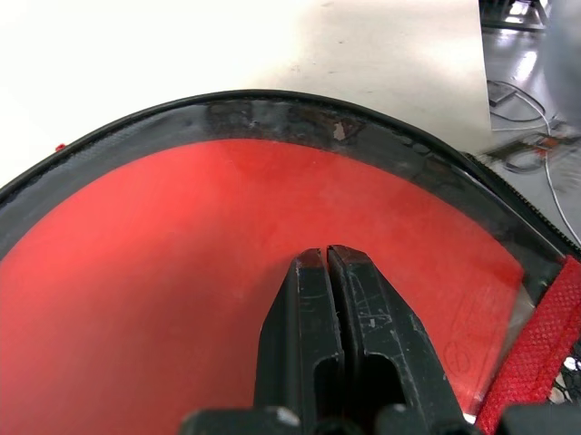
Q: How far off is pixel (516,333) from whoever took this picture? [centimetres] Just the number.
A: 10.0
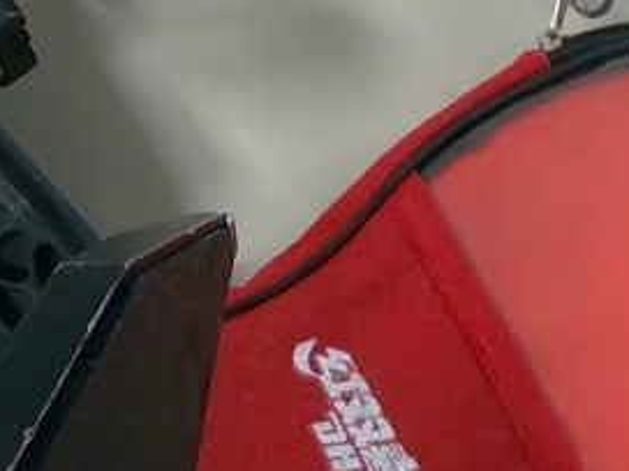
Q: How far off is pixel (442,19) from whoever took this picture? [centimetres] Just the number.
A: 25.1
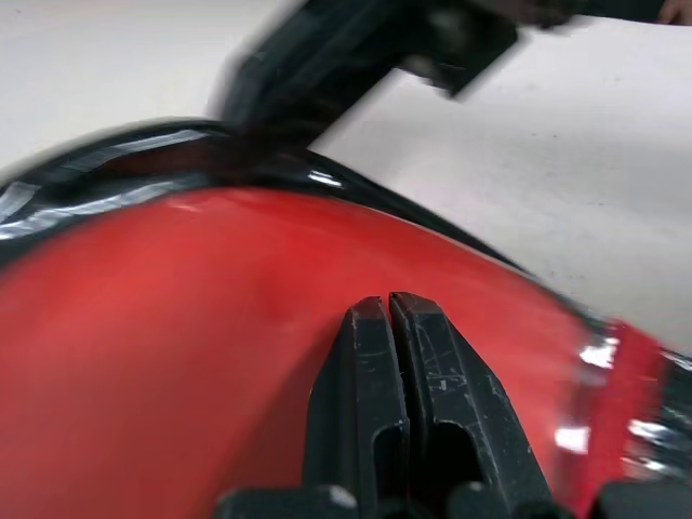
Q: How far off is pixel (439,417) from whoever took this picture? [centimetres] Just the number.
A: 6.1
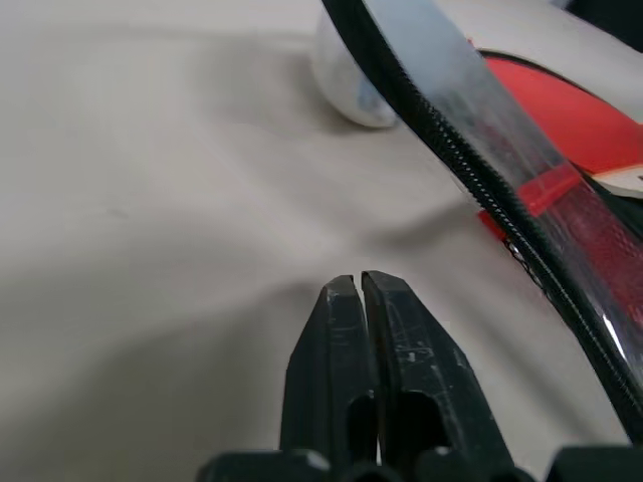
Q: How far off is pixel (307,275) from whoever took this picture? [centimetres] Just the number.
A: 12.8
